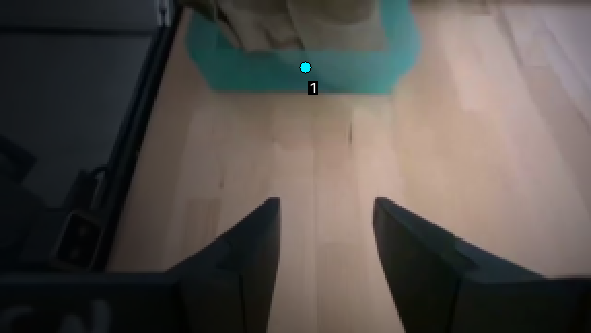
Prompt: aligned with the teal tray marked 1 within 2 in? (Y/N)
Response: Y

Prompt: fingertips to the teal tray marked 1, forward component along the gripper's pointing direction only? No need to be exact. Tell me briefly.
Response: 11 in from the fingertips.

